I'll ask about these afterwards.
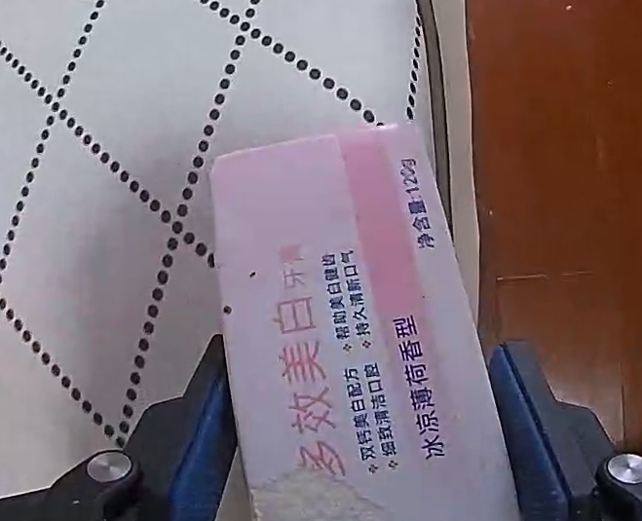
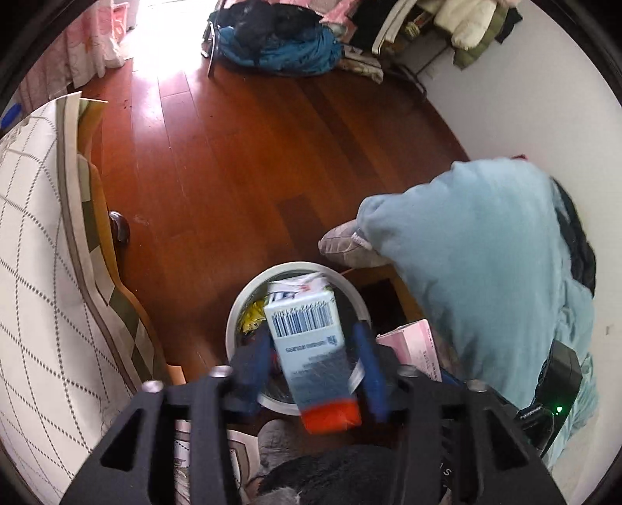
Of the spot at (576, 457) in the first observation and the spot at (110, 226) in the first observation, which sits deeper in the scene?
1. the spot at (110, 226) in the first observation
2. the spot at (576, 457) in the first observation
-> 1. the spot at (110, 226) in the first observation
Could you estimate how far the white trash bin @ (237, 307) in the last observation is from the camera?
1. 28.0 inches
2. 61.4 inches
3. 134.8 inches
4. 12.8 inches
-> 4. 12.8 inches
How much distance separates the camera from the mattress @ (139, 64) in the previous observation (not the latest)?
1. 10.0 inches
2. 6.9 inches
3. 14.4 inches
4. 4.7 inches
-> 2. 6.9 inches
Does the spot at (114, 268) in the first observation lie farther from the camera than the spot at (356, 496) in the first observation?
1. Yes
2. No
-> 1. Yes
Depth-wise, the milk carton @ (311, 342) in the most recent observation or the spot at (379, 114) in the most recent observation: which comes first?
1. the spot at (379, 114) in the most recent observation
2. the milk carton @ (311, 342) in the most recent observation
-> 2. the milk carton @ (311, 342) in the most recent observation
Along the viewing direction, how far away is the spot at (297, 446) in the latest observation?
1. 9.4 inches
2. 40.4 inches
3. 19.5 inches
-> 3. 19.5 inches
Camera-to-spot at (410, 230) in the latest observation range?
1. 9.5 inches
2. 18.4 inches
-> 1. 9.5 inches
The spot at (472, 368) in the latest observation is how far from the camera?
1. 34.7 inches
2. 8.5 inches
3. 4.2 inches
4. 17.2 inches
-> 2. 8.5 inches
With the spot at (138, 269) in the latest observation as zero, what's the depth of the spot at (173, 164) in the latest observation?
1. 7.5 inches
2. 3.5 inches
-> 2. 3.5 inches
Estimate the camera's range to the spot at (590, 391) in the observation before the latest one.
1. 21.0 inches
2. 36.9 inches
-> 1. 21.0 inches
